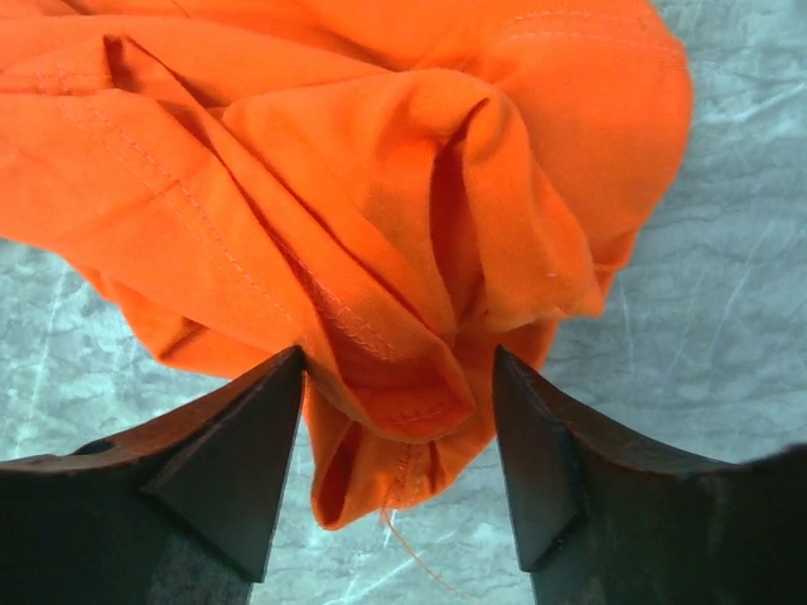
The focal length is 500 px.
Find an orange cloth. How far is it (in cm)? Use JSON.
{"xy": [391, 185], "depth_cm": 11.1}
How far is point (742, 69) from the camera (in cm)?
13.9
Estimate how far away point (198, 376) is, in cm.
18.9
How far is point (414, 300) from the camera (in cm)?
12.6
